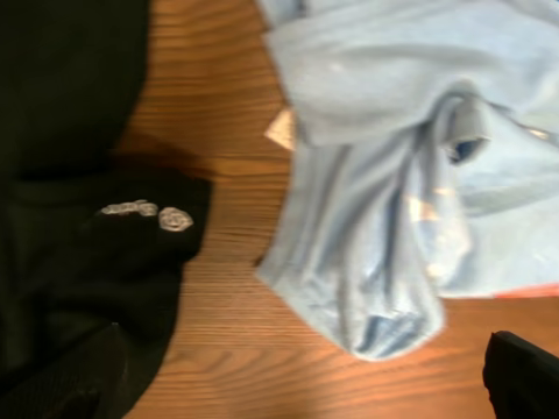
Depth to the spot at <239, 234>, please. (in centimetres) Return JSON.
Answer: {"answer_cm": 27.9}
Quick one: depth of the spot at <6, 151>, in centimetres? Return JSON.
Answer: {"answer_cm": 24.8}
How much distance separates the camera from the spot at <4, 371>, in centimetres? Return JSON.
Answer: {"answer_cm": 30.3}
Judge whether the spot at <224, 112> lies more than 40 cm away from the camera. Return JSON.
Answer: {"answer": false}
